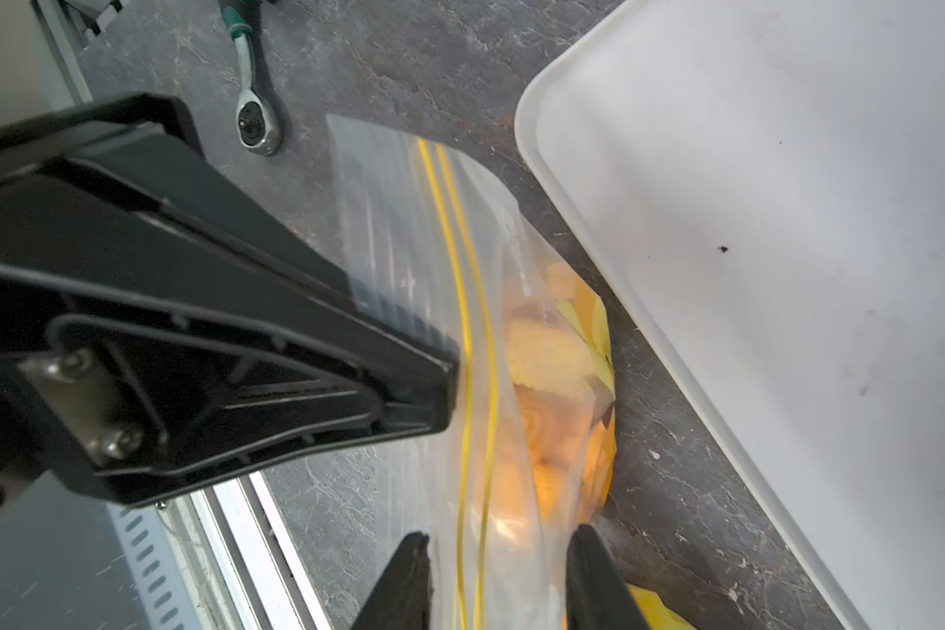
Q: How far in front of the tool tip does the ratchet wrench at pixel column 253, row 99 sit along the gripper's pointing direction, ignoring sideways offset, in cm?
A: Still 26.9 cm.
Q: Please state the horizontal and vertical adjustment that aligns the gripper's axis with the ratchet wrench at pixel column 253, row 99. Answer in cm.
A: The alignment correction needed for the ratchet wrench at pixel column 253, row 99 in the end effector's frame is 16.9 cm to the left and 8.2 cm up.
